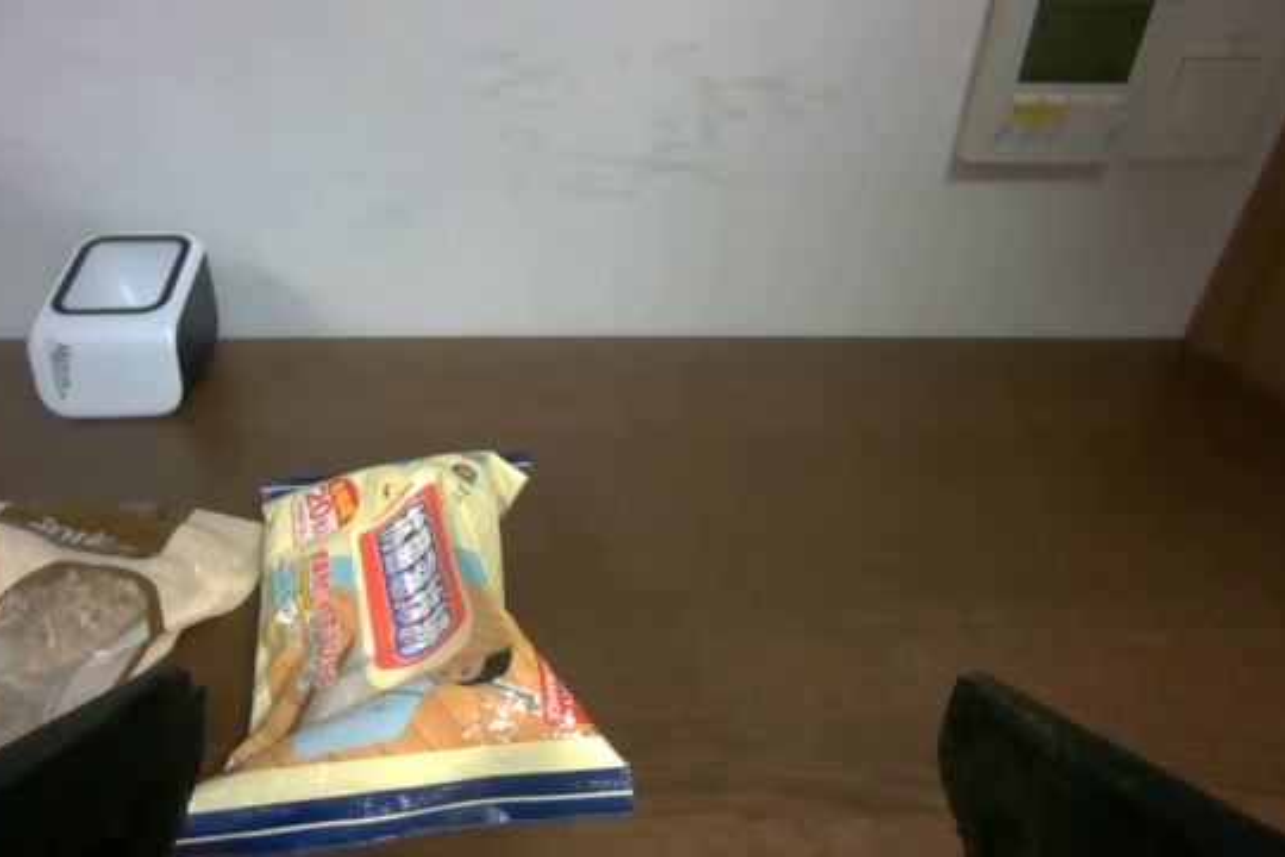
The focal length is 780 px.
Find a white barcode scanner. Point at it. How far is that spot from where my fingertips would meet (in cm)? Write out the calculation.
Where the fingertips would meet: at (567, 709), depth: about 9.5 cm
White barcode scanner: at (124, 332), depth: about 48.0 cm
Forward = object depth - fingertip depth = 48.0 - 9.5 = 38.5 cm
Right of the fingertips: about -27.8 cm
Down from the fingertips: about -9.3 cm
Straight-line distance = sqrt(forward^2 + right^2 + down^2) = sqrt(38.5^2 + (-27.8)^2 + (-9.3)^2) = 48.4 cm
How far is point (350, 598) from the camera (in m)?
0.308
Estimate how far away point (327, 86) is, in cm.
54.4
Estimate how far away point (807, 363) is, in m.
0.608
